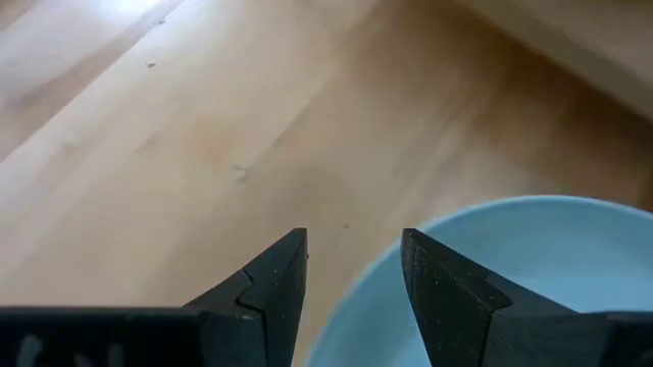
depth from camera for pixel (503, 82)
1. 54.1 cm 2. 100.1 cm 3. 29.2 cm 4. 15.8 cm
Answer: 4
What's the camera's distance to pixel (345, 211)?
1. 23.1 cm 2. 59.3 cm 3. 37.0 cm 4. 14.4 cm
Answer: 4
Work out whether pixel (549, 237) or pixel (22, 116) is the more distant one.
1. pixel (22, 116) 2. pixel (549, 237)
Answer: 1
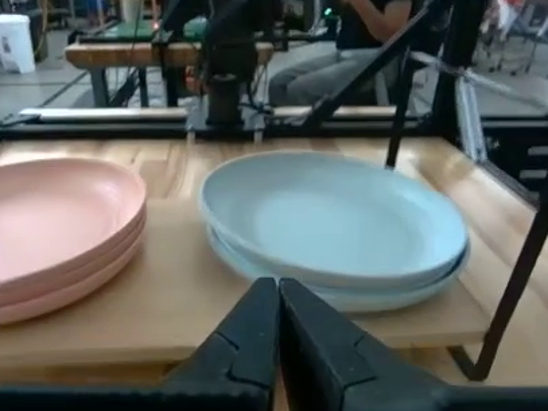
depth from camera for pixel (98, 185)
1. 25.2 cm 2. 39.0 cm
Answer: 2
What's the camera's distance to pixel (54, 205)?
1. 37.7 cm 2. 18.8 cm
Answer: 1
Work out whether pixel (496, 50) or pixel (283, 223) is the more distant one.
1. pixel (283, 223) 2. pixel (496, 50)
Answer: 2
